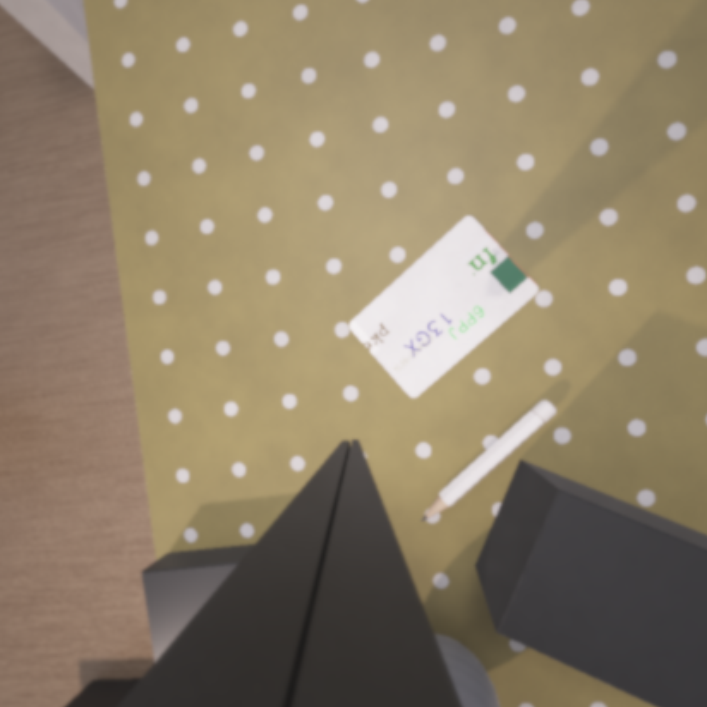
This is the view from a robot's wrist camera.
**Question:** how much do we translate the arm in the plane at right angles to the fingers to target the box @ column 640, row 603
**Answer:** 10.7 cm to the right; 4.9 cm down.

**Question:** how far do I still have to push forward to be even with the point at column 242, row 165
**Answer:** 9.0 cm.

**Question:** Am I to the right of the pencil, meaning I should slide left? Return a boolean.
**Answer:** False

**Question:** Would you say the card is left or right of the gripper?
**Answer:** Right.

